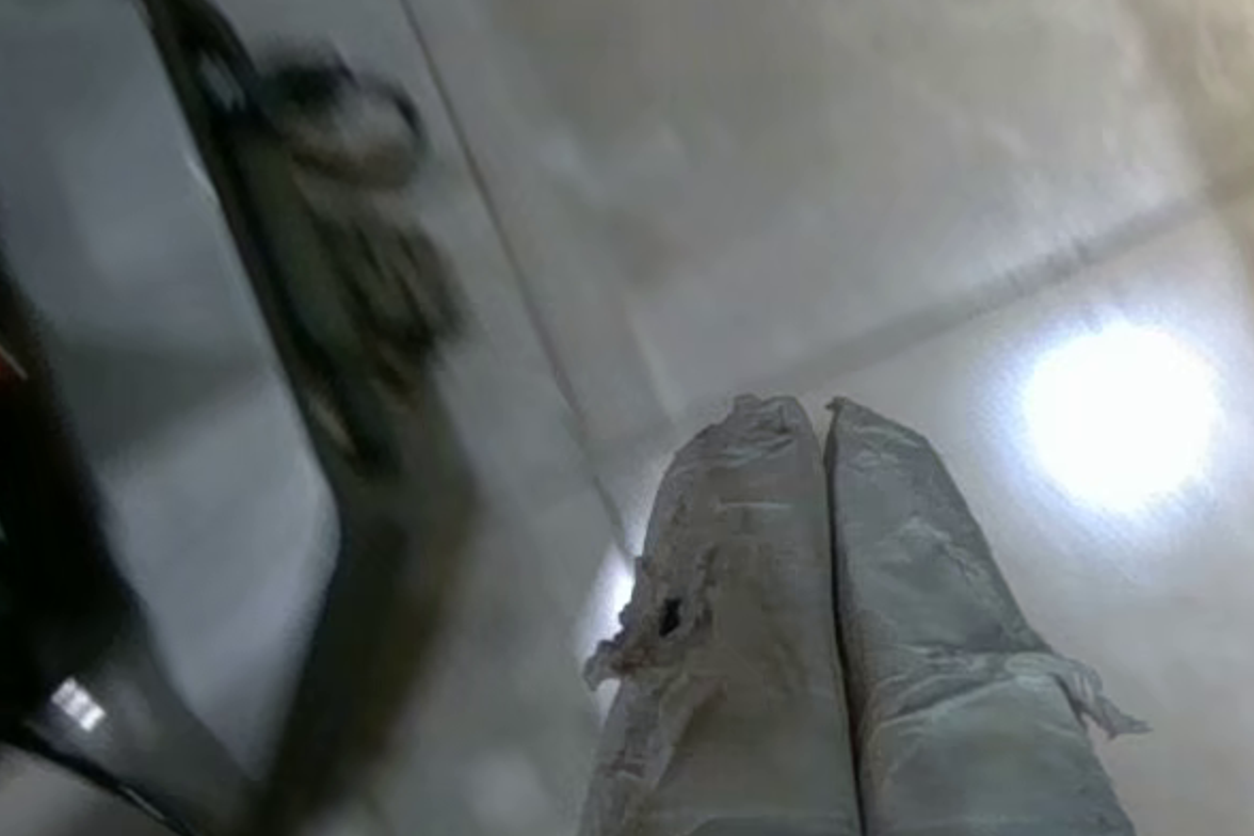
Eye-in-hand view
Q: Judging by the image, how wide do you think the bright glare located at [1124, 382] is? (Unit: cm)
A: 9.1
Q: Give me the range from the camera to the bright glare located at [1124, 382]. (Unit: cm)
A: 66.7
